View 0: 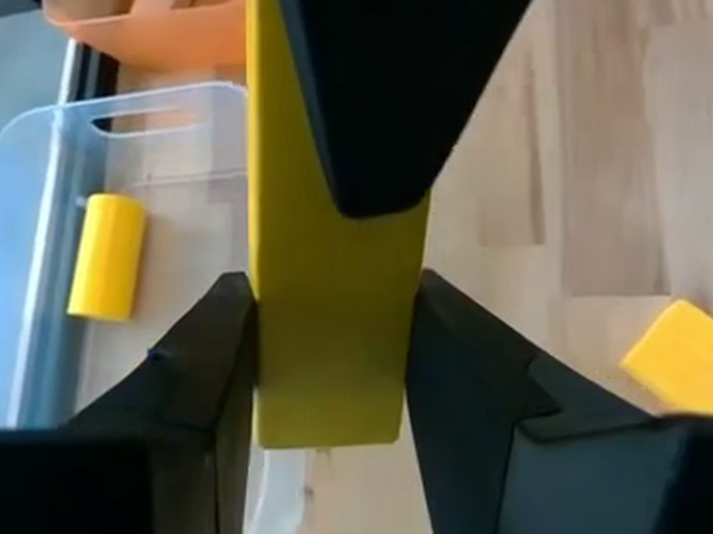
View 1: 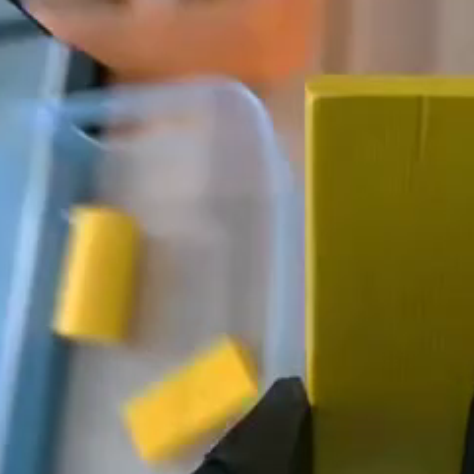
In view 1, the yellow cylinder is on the left.
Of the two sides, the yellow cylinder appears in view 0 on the left.
